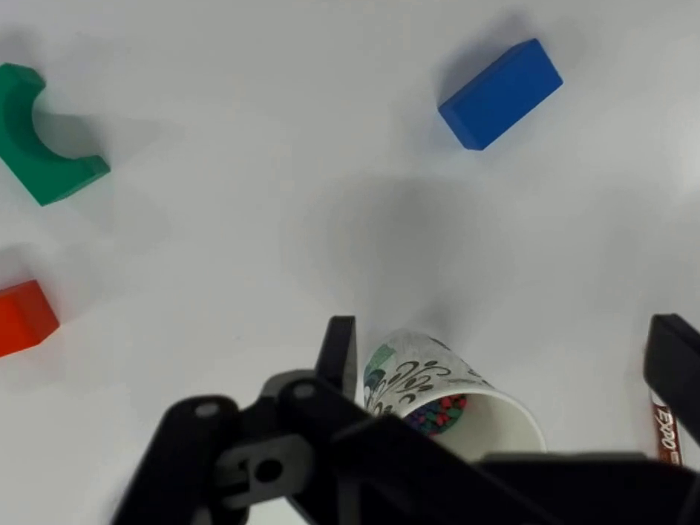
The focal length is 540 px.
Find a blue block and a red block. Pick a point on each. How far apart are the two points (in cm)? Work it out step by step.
Blue block: at (512, 85), depth ≈ 29.1 cm
Red block: at (7, 319), depth ≈ 28.5 cm
Gap in the image plane ≈ 29.3 cm
Depth gap = 29.1 - 28.5 = 0.6 cm
Distance = √(gap in the image plane² + depth gap²) = √(29.3² + 0.6²) = 29.3 cm
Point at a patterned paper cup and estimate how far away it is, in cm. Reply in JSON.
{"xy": [476, 419], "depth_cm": 31.5}
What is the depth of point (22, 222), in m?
0.30
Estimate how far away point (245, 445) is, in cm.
10.7
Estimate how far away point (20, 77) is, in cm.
26.9
